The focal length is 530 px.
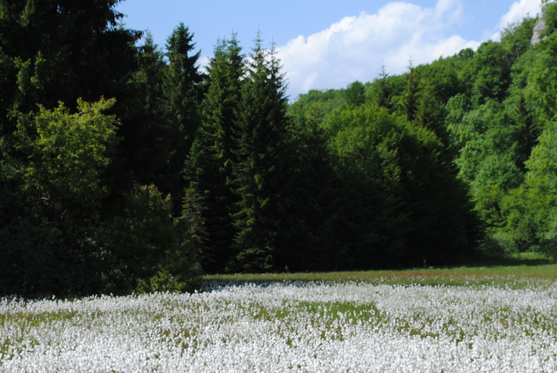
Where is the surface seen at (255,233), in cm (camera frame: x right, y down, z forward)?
(-156, 332, 3707)

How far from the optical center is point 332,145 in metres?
46.9

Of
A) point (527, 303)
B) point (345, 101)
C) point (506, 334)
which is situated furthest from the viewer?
point (345, 101)

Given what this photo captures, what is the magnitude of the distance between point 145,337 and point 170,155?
24.2 metres

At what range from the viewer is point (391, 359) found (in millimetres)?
6499

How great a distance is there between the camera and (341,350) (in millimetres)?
7207

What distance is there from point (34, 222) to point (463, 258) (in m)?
42.7

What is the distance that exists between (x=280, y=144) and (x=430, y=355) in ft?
106

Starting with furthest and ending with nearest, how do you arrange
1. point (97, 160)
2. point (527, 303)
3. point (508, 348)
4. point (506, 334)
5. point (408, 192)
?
1. point (408, 192)
2. point (97, 160)
3. point (527, 303)
4. point (506, 334)
5. point (508, 348)

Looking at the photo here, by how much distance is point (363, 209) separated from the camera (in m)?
43.7

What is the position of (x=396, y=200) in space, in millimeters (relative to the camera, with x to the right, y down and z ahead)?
(10188, 1193, 45474)

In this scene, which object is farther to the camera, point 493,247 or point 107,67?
point 493,247

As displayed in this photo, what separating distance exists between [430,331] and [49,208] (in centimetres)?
1346

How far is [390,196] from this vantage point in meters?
44.7

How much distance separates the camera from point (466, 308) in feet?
41.3

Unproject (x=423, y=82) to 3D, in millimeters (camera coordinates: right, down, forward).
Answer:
(18967, -13497, 70101)

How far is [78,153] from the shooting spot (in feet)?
54.1

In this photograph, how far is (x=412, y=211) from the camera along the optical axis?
153 ft

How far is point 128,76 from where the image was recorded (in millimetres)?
23989

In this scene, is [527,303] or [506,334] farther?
[527,303]

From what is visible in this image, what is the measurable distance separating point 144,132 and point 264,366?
1803 centimetres

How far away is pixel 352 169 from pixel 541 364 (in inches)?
1517

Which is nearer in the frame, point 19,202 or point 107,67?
point 19,202
